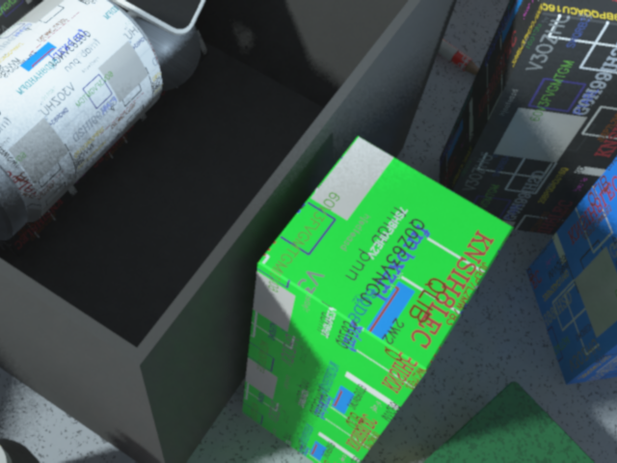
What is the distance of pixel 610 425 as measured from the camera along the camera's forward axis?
1.698 feet

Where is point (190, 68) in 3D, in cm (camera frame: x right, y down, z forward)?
(-7.7, -10.6, 50.7)

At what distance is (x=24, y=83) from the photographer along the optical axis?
0.390 metres

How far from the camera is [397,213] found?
0.325 m

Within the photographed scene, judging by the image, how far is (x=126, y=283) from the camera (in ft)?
1.728

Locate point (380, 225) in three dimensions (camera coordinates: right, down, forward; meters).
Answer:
(0.029, -0.003, 0.322)

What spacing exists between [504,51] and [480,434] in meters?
0.224

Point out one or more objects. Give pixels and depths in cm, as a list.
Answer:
- box (361,302): 30.4 cm
- jar (30,114): 38.7 cm

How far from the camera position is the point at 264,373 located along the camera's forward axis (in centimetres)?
40.9

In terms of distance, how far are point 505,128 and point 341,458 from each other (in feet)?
0.716

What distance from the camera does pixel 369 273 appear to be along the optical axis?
12.24 inches

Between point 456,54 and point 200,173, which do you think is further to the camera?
point 456,54

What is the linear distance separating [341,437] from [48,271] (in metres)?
0.236

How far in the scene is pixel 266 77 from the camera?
2.044 feet

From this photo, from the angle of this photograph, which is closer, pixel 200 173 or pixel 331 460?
pixel 331 460

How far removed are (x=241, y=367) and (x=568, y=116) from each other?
9.63 inches

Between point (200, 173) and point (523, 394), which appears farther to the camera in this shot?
point (200, 173)

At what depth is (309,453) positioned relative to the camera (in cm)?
47.5
